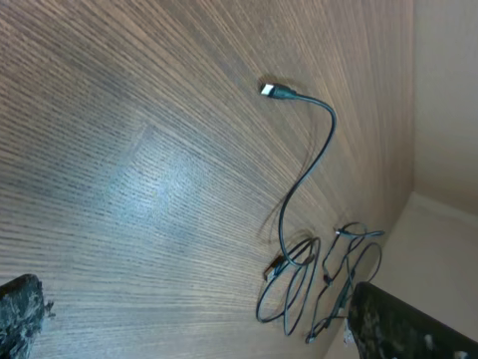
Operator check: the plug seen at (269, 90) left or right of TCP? right
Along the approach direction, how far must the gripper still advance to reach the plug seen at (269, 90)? 153 mm
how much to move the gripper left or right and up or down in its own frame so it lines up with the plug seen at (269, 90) 47 mm right; 31 mm up
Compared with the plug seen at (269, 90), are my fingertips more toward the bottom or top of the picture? bottom
